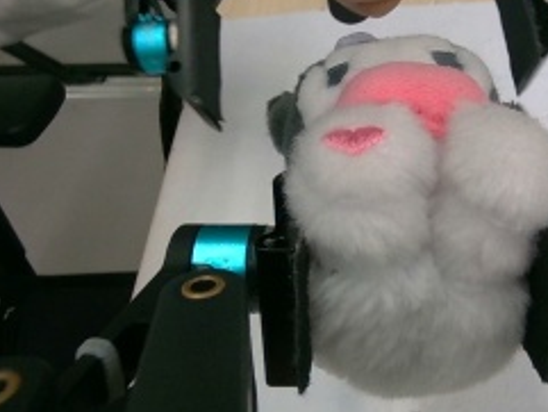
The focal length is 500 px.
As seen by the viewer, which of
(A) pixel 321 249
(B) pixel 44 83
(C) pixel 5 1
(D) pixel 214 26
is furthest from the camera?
(B) pixel 44 83

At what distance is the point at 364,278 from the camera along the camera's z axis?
0.075 m

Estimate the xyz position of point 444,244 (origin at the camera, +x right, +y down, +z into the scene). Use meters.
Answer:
(0.026, 0.006, 0.073)

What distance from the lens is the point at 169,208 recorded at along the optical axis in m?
0.365

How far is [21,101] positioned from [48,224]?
93.2cm

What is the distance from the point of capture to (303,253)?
0.079 metres

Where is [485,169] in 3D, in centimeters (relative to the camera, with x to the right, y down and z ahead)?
(3.1, -0.5, 6.9)

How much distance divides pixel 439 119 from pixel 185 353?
0.051 meters

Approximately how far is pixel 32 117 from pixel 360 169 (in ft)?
1.581

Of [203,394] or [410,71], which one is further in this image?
[410,71]

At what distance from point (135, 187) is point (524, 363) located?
1.258 metres

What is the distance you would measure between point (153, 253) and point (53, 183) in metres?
1.235

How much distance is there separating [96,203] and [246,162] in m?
1.092

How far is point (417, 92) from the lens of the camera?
0.081 meters

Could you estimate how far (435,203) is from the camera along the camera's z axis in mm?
73

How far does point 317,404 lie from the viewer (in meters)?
0.262

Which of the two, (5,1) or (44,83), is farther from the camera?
(44,83)

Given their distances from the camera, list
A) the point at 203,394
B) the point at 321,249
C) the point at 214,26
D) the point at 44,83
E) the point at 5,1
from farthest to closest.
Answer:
the point at 44,83 > the point at 5,1 > the point at 214,26 > the point at 321,249 > the point at 203,394

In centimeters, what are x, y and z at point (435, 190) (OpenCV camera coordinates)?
(2.5, -0.2, 7.3)

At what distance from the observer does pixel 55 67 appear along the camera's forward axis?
5.768ft

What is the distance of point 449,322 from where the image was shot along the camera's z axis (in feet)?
0.245

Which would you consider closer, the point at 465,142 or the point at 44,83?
the point at 465,142

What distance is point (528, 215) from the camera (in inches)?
2.68
